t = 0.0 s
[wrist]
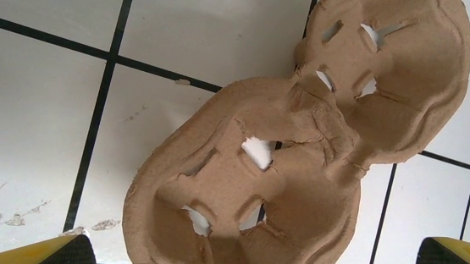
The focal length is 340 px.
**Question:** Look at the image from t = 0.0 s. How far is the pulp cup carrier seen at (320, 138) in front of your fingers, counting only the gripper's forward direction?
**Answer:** 8.2 centimeters

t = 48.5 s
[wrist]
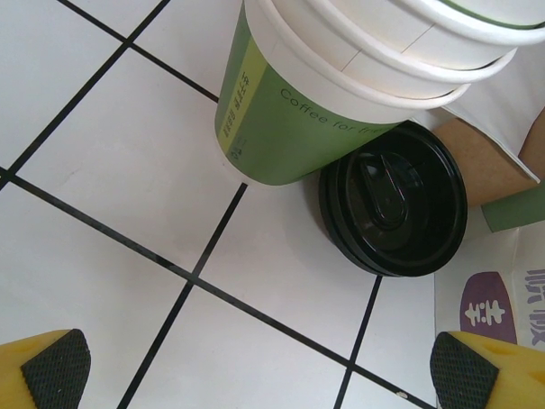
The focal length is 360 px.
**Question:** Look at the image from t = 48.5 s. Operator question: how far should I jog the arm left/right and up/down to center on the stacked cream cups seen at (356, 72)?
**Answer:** right 2.6 centimeters / up 6.5 centimeters

